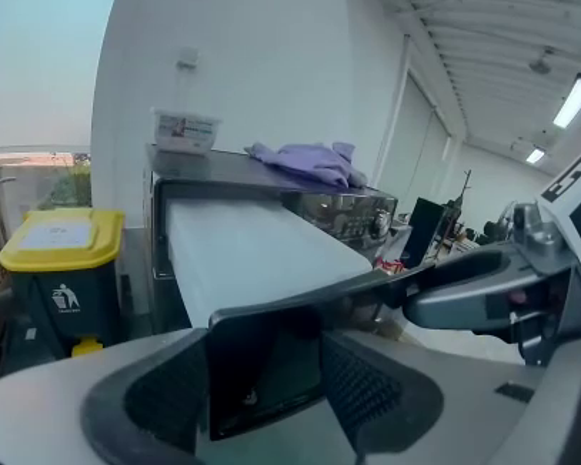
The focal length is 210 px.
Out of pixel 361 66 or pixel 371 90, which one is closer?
pixel 361 66

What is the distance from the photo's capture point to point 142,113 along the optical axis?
69.2 centimetres

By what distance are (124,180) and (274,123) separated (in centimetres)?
84.7

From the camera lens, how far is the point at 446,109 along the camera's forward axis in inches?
121.80

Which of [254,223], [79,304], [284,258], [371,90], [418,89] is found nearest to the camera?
[284,258]

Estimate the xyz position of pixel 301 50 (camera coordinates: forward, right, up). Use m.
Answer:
(1.033, 0.098, 1.061)

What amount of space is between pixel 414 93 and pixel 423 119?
59.4 centimetres

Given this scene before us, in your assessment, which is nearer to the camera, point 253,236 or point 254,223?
point 253,236

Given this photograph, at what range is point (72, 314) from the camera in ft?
1.556

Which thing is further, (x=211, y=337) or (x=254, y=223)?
(x=254, y=223)

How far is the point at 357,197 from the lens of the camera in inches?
16.31

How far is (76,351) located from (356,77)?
7.576 ft

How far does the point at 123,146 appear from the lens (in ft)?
2.275

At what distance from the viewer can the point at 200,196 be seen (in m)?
0.247

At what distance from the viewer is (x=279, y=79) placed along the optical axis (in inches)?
40.69

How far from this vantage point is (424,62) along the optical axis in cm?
200.0

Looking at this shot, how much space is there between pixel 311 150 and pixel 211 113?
710 mm

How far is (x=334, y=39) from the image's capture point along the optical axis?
3.710 ft

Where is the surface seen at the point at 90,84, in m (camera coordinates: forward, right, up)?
(0.627, -0.925, 0.712)

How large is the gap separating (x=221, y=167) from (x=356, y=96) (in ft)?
5.297

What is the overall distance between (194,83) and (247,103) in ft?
0.957

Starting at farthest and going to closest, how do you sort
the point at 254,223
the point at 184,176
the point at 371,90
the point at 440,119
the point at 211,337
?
the point at 440,119
the point at 371,90
the point at 184,176
the point at 254,223
the point at 211,337

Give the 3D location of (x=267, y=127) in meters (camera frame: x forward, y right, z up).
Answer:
(1.125, -0.118, 0.591)
